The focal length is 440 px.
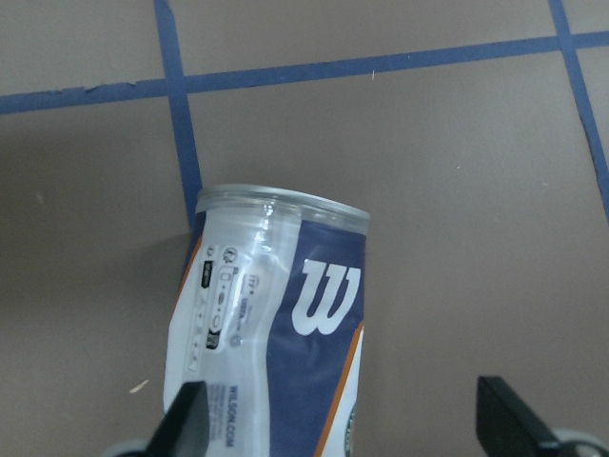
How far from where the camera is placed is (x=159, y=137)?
229mm

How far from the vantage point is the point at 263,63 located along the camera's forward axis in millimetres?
243

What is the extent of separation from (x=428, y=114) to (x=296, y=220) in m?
0.133

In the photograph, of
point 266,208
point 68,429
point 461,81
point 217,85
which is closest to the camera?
point 266,208

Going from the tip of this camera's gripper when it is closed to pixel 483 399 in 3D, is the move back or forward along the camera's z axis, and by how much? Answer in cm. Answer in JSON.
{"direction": "back", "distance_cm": 2.0}

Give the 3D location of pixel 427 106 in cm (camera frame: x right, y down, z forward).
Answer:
(7.0, -7.1, 25.3)

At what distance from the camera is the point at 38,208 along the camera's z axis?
0.217 meters

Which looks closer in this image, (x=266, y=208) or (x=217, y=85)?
(x=266, y=208)

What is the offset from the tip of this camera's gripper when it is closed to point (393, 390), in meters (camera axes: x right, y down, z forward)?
(0.033, 0.025, 0.068)

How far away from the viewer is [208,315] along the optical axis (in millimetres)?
152

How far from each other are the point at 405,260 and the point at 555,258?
0.292ft

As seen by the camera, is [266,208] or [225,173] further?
[225,173]

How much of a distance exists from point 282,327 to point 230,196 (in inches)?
1.99

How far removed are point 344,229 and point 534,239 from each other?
13.6 cm

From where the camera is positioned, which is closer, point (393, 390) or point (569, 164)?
point (393, 390)

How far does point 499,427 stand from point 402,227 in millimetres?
128

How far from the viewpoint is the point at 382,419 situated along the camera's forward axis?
0.226 meters

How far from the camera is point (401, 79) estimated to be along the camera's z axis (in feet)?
0.830

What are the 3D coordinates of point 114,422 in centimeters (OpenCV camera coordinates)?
(-9.0, 9.1, 20.8)

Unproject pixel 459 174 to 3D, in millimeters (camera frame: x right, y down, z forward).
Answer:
(87, -31, 250)

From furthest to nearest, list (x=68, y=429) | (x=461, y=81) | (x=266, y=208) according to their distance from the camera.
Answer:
1. (x=461, y=81)
2. (x=68, y=429)
3. (x=266, y=208)

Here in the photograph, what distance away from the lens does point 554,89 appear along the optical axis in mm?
266

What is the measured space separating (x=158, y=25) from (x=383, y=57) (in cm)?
12.6

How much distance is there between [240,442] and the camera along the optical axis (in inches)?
5.89

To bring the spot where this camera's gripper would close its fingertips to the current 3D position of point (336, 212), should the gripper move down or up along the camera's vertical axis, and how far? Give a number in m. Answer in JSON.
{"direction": "up", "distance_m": 0.064}

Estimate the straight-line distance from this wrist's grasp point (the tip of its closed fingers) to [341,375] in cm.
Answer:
1.6

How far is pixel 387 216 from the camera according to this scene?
9.48 inches
